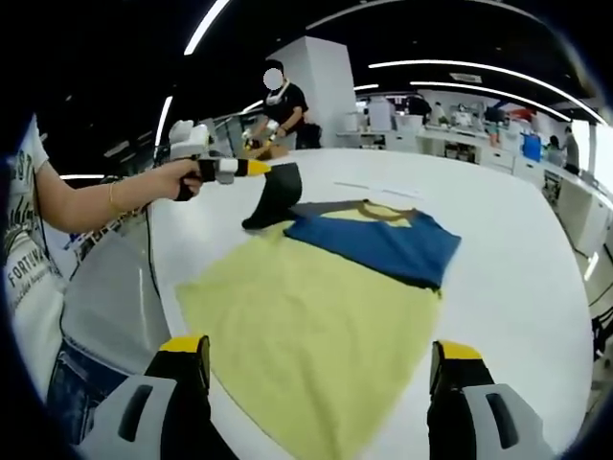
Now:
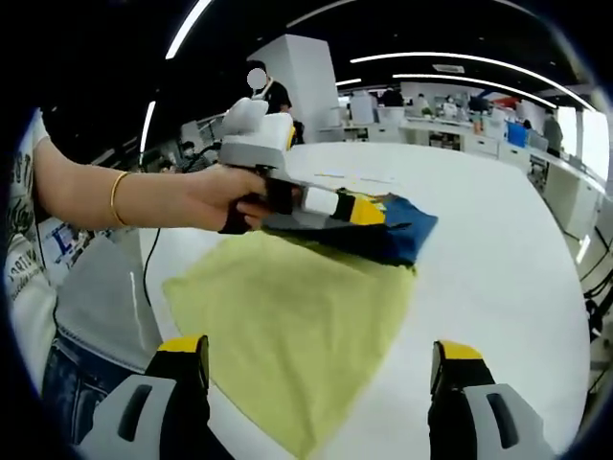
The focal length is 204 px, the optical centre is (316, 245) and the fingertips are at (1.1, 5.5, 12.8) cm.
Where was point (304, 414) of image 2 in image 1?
[329, 435]
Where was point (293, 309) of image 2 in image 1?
[314, 323]
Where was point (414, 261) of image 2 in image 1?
[439, 284]
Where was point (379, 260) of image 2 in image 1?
[404, 280]
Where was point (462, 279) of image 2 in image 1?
[483, 303]
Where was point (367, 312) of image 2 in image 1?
[392, 334]
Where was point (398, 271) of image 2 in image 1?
[424, 294]
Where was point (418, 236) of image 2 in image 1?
[442, 257]
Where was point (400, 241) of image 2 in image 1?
[425, 261]
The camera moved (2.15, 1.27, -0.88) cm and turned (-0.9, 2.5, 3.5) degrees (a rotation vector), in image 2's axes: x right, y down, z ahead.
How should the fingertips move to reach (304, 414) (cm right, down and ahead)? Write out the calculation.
In image 1: (329, 435)
Lens distortion: too large to triangulate
Estimated depth ≈ 12.5 cm
Right of the camera ≈ -1.0 cm
Down from the camera ≈ 14.0 cm
From the fingertips = (right, down, depth) - fingertips = (-1.0, 14.0, 12.5) - (1.1, 5.5, 12.8) = (-2.1, 8.5, -0.3) cm
If I closed now, would that point be between the fingertips? no
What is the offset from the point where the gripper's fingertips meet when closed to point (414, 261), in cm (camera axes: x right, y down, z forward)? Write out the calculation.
In image 1: (439, 284)
Lens distortion: too large to triangulate
Estimated depth ≈ 23.5 cm
Right of the camera ≈ 12.3 cm
Down from the camera ≈ 2.0 cm
From the fingertips = (right, down, depth) - fingertips = (12.3, 2.0, 23.5) - (1.1, 5.5, 12.8) = (11.2, -3.5, 10.7) cm
If I closed now, would that point be between the fingertips? no
